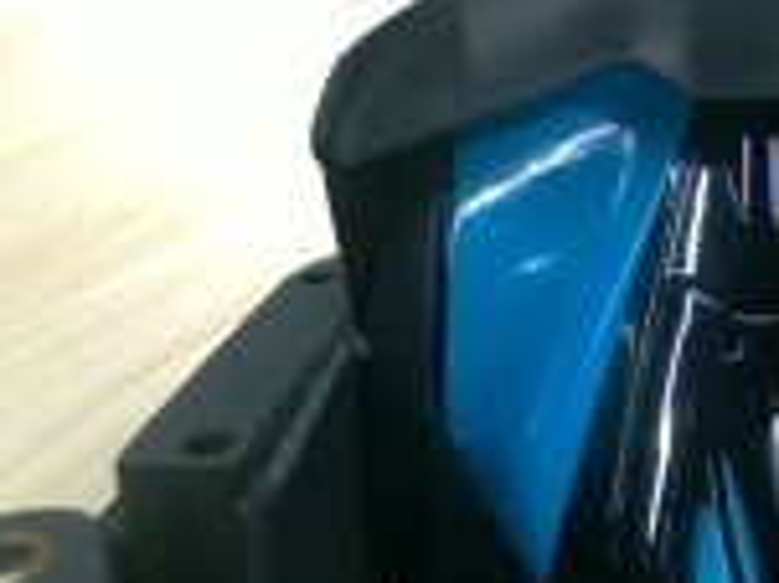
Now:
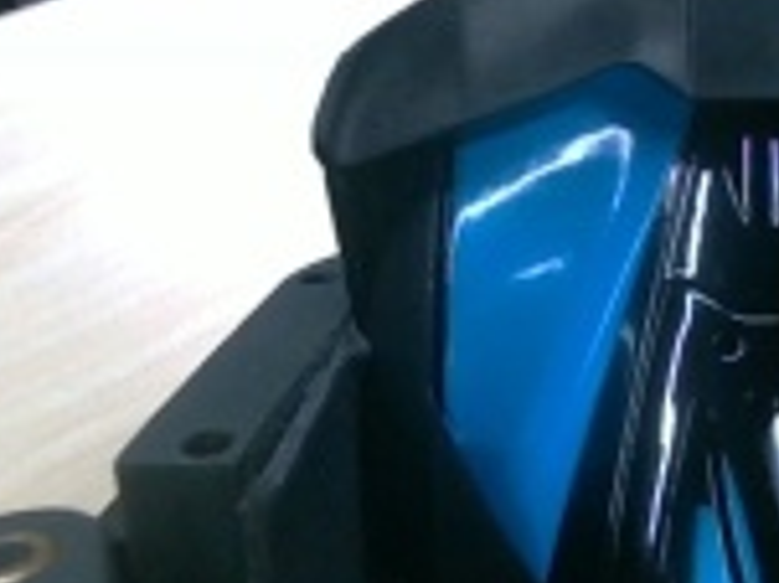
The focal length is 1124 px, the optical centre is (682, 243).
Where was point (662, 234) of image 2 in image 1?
moved
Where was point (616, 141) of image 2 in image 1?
moved
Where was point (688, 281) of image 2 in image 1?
moved
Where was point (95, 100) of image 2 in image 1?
out of view
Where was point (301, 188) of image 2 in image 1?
out of view
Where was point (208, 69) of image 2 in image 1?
out of view
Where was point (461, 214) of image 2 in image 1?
moved
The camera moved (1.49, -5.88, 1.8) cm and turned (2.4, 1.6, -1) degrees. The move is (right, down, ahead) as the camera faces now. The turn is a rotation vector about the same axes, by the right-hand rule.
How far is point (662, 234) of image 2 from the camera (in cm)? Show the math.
Match in image 1: it moved, so can't triangulate
Depth by eye ≈ 7.5 cm
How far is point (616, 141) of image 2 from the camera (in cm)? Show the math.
Match in image 1: it moved, so can't triangulate
Depth by eye ≈ 7.7 cm
